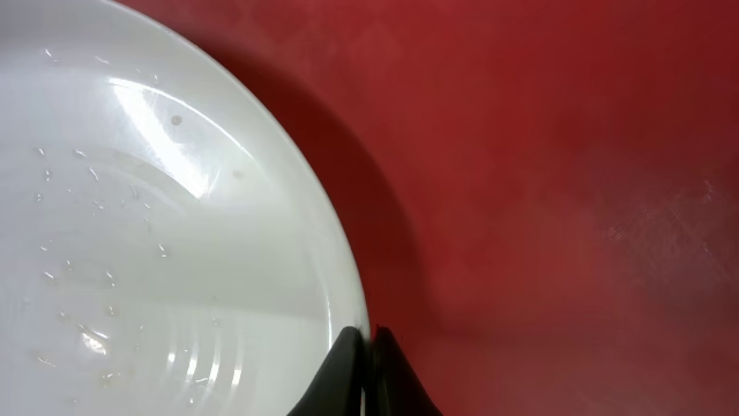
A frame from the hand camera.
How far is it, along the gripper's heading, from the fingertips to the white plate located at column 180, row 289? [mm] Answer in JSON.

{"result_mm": 19}

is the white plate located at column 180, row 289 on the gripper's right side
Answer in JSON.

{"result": false}

